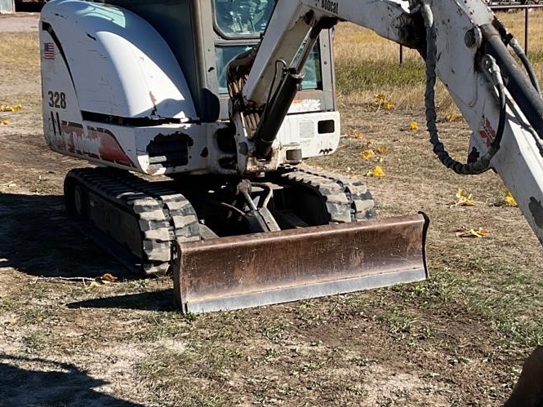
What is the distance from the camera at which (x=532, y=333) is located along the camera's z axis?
6.36 metres

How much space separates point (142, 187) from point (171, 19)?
4.52 ft

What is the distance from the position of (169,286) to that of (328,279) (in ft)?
4.03

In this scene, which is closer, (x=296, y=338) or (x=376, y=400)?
(x=376, y=400)

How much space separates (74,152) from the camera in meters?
8.79

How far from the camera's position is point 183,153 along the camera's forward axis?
25.6 ft

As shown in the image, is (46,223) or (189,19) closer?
(189,19)

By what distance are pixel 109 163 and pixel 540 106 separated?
4.52 m

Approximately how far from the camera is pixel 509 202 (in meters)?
10.1

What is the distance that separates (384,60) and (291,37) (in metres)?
16.5

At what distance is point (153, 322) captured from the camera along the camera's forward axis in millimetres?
6845

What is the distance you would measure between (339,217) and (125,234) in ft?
5.57

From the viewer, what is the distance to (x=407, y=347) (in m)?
6.26

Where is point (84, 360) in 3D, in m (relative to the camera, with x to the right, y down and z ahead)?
(-1.11, 0.94, 6.23)

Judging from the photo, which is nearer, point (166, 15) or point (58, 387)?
point (58, 387)

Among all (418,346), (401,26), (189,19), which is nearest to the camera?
(401,26)

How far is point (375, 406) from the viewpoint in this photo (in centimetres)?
541

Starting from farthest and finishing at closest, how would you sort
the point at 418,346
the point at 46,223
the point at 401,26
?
the point at 46,223, the point at 418,346, the point at 401,26

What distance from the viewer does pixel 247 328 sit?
21.9 ft

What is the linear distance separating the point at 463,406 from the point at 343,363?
35.2 inches

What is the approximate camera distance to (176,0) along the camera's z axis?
7.87 m

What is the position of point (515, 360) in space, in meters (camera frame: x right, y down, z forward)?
(1.45, 0.93, 5.97)

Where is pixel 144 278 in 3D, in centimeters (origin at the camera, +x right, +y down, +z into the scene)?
(-95, 57, 785)
